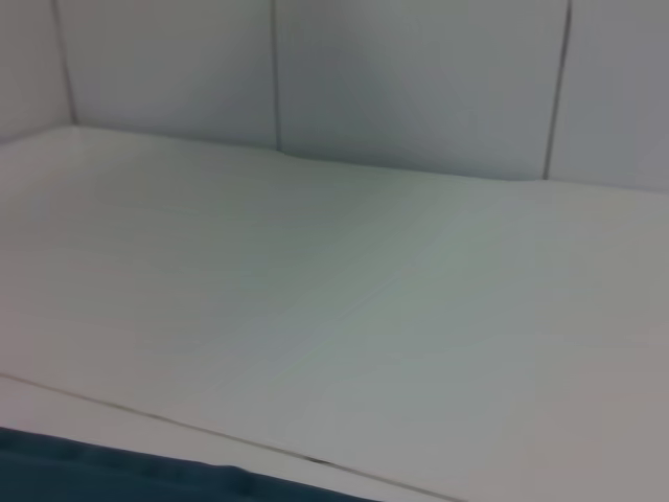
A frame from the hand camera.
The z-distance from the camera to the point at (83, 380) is 443 mm.
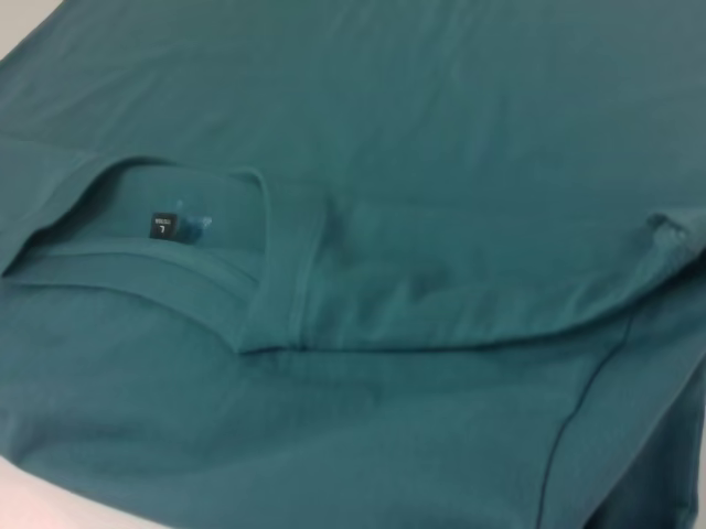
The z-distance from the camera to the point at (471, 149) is 344 mm.
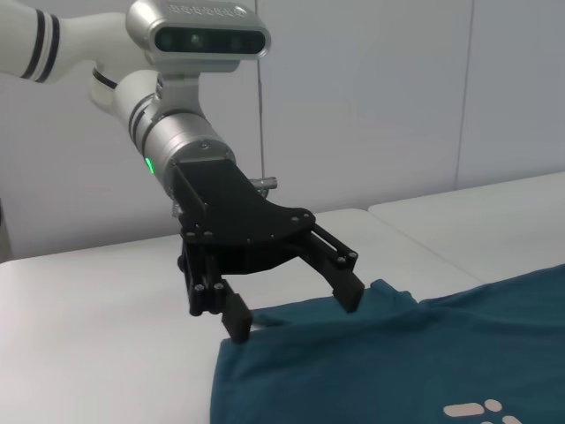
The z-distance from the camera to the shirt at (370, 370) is 512 mm.
